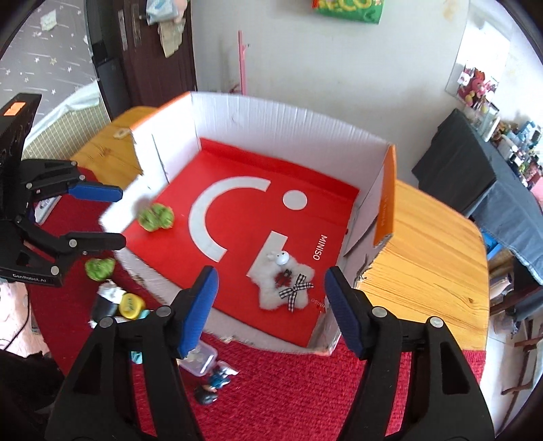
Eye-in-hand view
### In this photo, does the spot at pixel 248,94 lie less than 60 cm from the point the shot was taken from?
Nope

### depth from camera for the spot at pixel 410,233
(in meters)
0.262 m

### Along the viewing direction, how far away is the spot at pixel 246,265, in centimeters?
22.2 cm

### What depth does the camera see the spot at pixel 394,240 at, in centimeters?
25.5 cm

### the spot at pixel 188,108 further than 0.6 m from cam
Nope

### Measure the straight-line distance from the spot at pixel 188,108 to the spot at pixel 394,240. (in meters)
0.349 m

